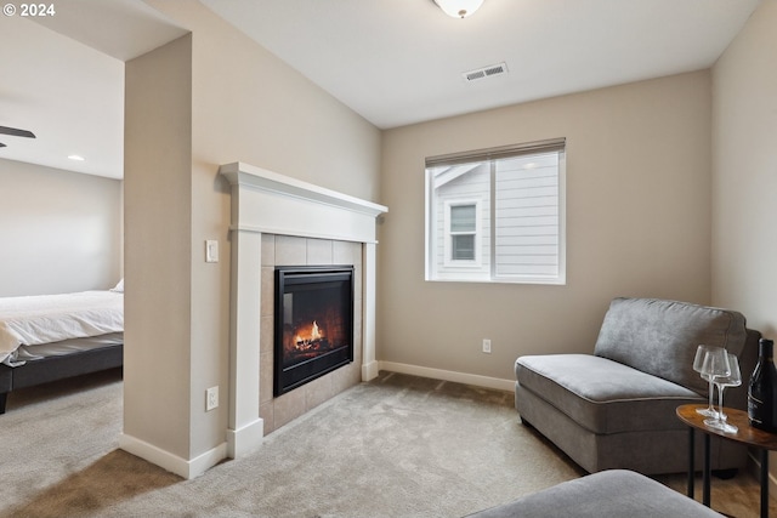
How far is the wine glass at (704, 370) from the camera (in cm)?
149.3
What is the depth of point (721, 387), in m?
1.432
